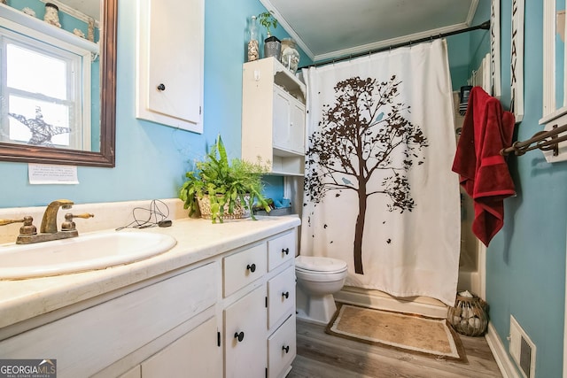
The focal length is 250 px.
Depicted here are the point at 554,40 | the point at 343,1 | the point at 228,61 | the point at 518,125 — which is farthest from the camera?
the point at 343,1

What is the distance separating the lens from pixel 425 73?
2010 millimetres

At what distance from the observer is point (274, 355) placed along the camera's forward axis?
45.8 inches

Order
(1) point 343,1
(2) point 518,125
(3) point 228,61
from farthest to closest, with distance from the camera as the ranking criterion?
(1) point 343,1, (3) point 228,61, (2) point 518,125

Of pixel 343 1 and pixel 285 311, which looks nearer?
pixel 285 311

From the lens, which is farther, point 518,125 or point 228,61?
point 228,61

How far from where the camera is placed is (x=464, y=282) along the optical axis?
6.66 feet

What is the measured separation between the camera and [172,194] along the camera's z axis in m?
1.31

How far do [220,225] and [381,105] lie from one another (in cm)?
173

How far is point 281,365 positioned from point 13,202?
1.25 meters

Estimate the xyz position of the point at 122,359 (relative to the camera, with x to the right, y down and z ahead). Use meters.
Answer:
(-0.34, 0.37, 0.54)

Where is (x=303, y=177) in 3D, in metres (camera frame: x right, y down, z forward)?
(0.20, -0.11, 2.50)

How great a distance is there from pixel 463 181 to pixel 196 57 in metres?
1.77

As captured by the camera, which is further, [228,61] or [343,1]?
[343,1]

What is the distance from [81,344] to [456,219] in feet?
7.26

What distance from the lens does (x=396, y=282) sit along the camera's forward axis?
6.79 ft

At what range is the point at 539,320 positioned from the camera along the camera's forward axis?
40.2 inches

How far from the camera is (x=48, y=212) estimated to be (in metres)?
0.77

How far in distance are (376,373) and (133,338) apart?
53.8 inches

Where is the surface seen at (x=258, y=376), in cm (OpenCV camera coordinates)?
(-10, 77, 104)

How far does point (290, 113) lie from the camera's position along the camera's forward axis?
6.89 feet

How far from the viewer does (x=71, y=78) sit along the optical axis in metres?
0.93

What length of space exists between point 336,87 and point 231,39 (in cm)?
100
